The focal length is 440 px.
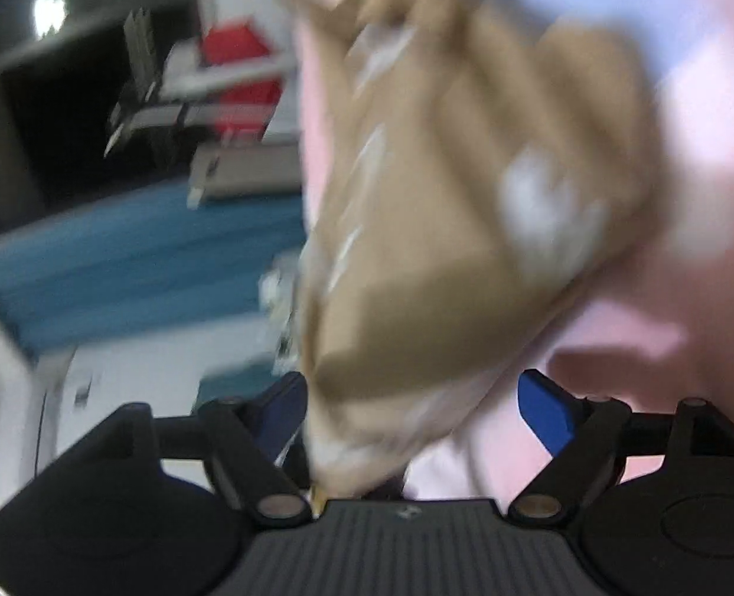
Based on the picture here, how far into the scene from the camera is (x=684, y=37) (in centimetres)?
7.5

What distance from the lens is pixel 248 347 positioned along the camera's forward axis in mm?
2171

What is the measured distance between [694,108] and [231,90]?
1.352 meters

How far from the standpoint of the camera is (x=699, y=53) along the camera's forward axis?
0.240ft

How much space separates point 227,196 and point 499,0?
1.023 meters

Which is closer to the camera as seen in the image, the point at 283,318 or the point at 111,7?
the point at 111,7

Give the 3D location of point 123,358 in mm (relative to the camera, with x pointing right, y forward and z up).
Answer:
(-1343, 2130, -341)

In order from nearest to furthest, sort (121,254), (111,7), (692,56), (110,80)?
(692,56), (111,7), (110,80), (121,254)

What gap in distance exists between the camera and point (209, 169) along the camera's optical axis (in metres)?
1.163

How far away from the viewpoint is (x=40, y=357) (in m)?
2.104

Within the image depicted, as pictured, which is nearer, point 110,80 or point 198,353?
point 110,80

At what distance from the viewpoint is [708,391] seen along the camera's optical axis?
0.315 feet

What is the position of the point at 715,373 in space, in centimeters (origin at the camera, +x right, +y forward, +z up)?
(9.7, 9.4, -2.3)

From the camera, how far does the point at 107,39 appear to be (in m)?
1.420

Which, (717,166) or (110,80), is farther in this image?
(110,80)

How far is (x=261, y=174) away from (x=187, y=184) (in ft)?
2.964

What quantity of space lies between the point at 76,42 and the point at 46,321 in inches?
57.30

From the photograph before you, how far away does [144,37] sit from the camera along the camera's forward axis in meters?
1.593

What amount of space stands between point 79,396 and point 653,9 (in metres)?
2.559

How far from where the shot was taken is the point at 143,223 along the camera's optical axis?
179.6 centimetres

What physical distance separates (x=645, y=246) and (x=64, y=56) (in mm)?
2176

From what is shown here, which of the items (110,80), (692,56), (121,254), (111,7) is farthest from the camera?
(121,254)

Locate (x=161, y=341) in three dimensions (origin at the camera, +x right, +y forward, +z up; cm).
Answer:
(-112.8, 221.4, -24.8)
